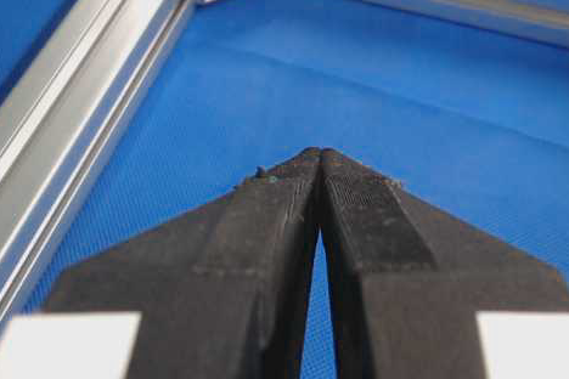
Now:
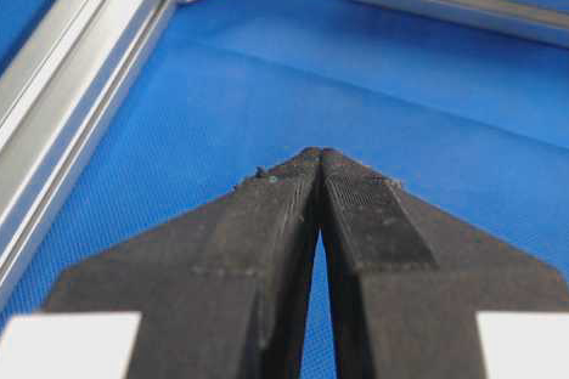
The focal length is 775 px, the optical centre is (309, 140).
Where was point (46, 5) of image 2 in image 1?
[66, 5]
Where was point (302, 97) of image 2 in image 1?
[320, 99]
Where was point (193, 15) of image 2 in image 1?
[212, 16]
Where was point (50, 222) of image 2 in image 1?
[70, 222]
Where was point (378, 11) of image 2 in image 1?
[396, 13]
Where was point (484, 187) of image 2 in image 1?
[502, 190]
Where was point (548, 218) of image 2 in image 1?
[567, 221]
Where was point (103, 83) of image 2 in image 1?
[123, 83]
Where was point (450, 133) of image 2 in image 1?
[468, 135]
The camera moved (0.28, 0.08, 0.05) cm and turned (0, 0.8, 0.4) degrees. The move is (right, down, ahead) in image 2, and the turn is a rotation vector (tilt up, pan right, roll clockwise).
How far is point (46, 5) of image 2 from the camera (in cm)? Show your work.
Same point in image 1: (66, 5)
Lens distortion: small
Corrected for the turn = (66, 5) rotated by (0, -0.8, -0.4) degrees = (53, 6)
Parallax in x = 53 − 46 = 7 px, too small to triangulate
Estimated depth ≈ 32.4 cm
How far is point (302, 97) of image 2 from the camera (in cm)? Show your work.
Same point in image 1: (320, 99)
Lens distortion: small
Corrected for the turn = (320, 99) rotated by (0, -0.8, -0.4) degrees = (309, 99)
Parallax in x = 309 − 302 = 7 px, too small to triangulate
Estimated depth ≈ 29.8 cm
